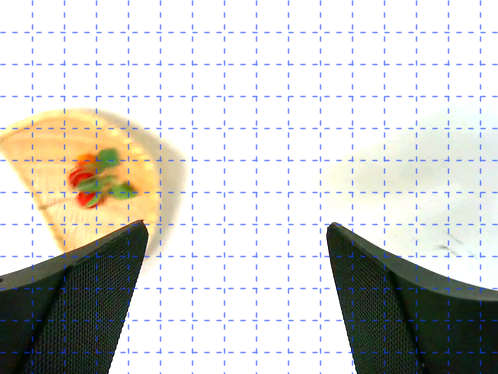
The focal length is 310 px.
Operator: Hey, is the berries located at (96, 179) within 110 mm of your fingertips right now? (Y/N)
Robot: N
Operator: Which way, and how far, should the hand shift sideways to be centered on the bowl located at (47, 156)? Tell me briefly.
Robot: Roughly 227 mm to the left for the bowl located at (47, 156).
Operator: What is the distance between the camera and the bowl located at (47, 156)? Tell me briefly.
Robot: Around 346 mm.
